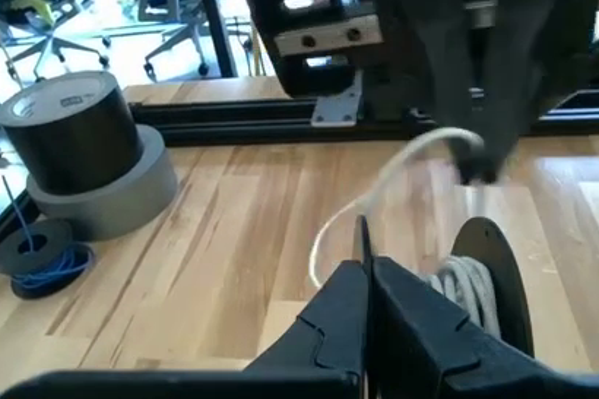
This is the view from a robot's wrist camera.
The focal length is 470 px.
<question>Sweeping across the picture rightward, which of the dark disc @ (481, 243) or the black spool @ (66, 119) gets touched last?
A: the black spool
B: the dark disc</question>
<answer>B: the dark disc</answer>
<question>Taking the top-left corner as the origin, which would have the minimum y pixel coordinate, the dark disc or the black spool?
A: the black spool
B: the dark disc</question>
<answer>A: the black spool</answer>
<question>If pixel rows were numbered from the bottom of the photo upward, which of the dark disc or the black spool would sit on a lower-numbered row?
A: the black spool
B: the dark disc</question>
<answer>B: the dark disc</answer>
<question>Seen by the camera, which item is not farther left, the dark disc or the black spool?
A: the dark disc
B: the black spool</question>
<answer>A: the dark disc</answer>
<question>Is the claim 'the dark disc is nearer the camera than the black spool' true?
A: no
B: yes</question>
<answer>B: yes</answer>
